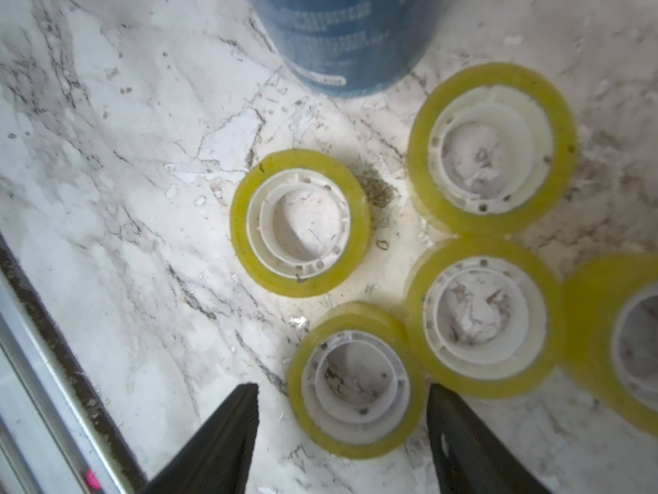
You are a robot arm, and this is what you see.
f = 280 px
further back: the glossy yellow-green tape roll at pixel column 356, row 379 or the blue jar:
The glossy yellow-green tape roll.
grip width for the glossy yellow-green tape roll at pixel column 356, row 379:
4.4 cm.
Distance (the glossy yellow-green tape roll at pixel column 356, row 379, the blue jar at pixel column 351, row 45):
10.5 cm.
